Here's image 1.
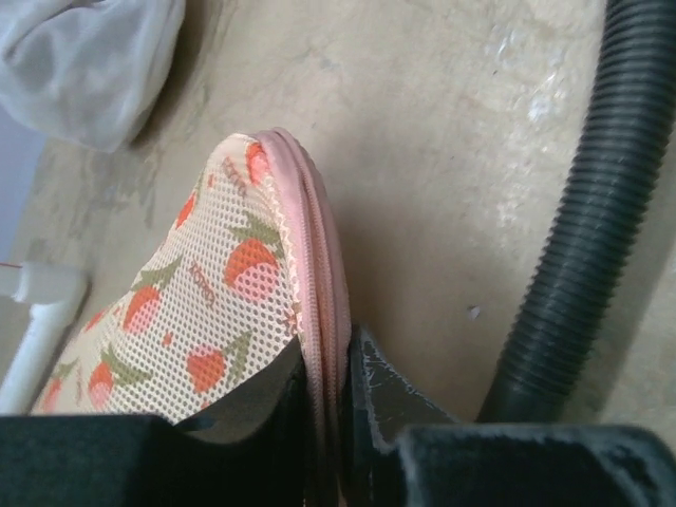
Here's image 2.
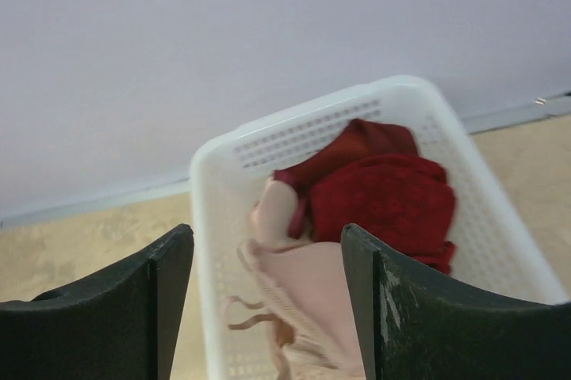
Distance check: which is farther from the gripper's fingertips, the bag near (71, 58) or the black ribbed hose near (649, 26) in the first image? The bag.
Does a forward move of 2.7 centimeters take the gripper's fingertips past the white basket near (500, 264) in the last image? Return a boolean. False
